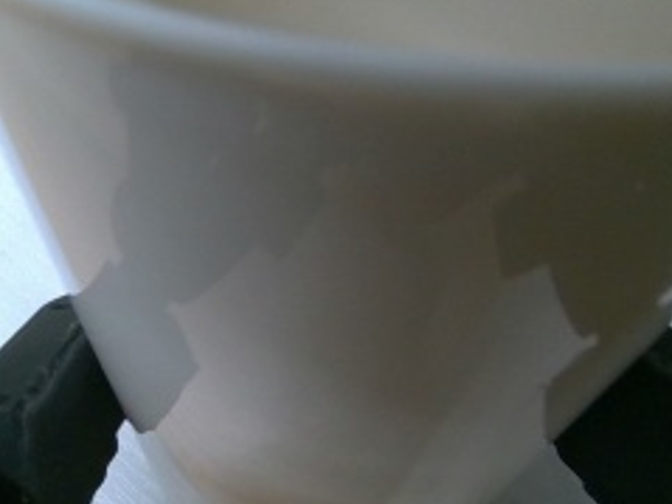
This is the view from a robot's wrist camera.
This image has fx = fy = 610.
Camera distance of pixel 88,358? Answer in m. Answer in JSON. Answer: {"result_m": 0.074}
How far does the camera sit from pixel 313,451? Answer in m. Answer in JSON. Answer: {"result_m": 0.058}
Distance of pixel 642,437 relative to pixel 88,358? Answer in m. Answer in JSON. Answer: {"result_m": 0.069}
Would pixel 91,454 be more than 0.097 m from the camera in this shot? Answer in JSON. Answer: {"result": false}
